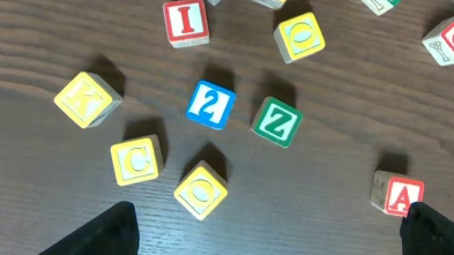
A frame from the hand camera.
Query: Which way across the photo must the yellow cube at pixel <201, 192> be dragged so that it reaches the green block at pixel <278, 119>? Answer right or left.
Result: right
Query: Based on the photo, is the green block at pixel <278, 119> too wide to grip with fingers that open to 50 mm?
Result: No.
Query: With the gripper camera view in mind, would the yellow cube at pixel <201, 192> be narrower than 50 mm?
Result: Yes.
